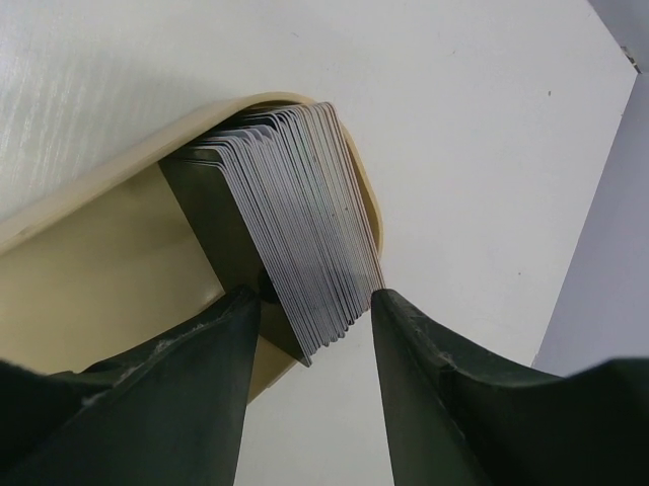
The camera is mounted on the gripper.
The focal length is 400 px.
Seen from the camera, of point (267, 89) and point (327, 172) the further one is point (267, 89).
From where the picture was taken, point (66, 71) is about 13.3 cm away.
From the camera's viewpoint, the farther of point (424, 411) and point (131, 108) is point (131, 108).
